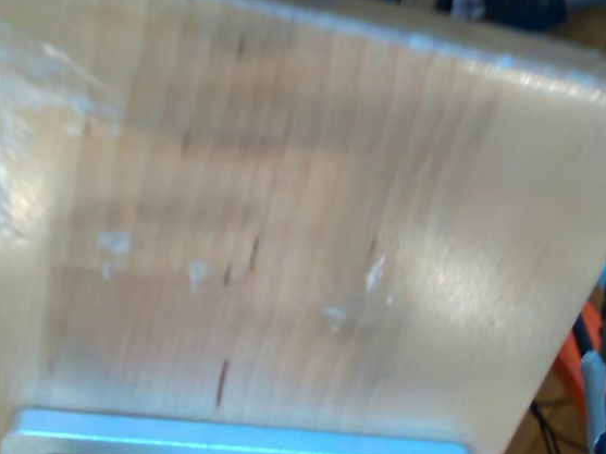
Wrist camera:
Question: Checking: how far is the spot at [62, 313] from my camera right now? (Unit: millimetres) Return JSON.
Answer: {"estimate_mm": 146}

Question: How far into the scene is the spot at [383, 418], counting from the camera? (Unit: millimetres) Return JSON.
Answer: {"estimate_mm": 173}

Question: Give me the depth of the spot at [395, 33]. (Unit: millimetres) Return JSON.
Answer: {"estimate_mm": 128}

